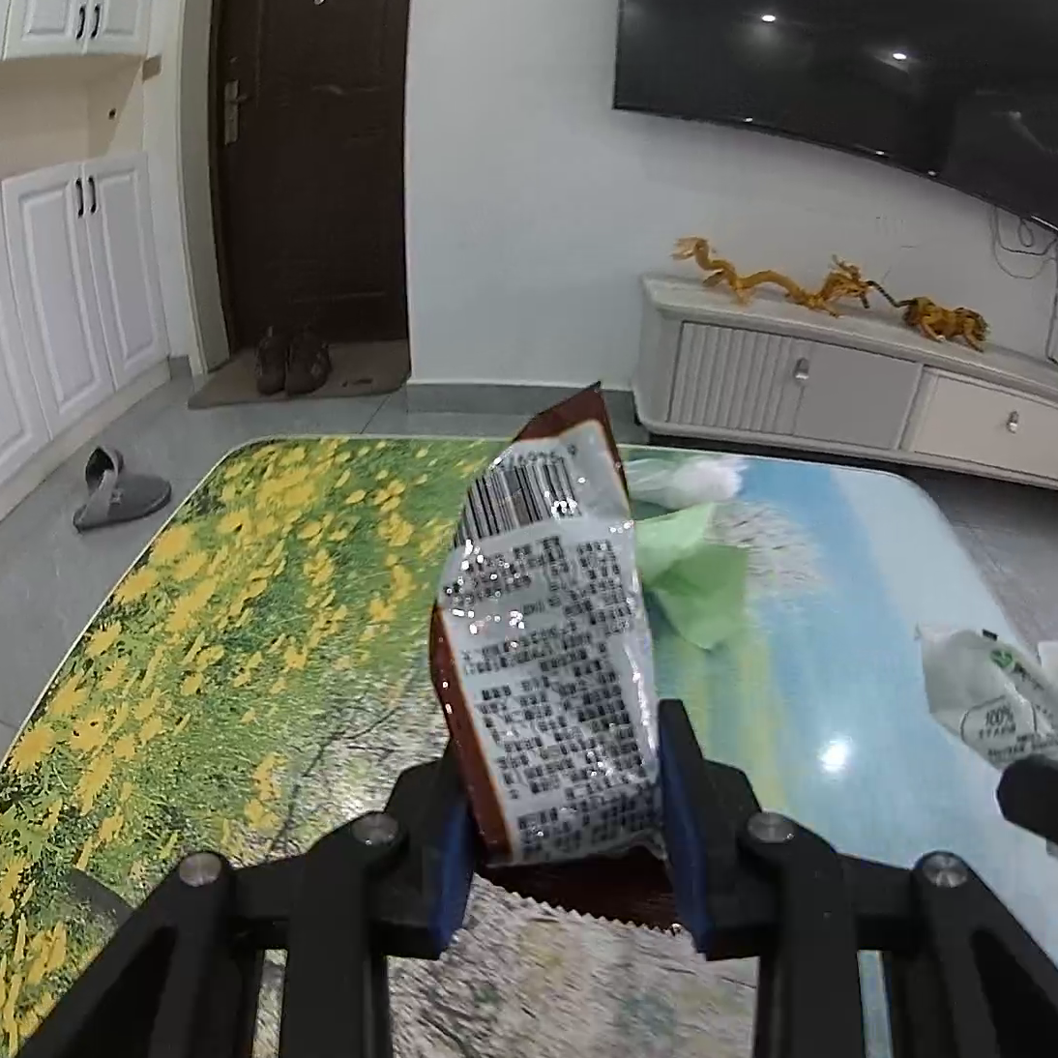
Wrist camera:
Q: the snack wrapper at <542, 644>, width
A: 3.9 cm.
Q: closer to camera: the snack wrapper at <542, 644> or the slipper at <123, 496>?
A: The snack wrapper.
